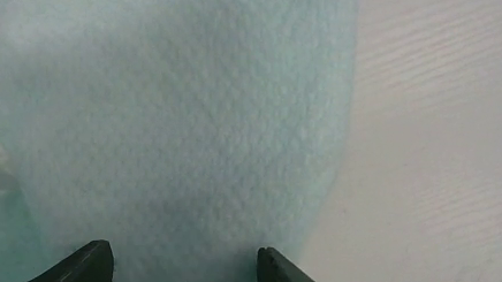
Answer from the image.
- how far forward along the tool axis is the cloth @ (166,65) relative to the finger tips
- I'd say 51 millimetres.
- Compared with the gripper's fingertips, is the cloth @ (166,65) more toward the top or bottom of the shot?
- The cloth @ (166,65) is nearer the top of the shot than the gripper's fingertips.
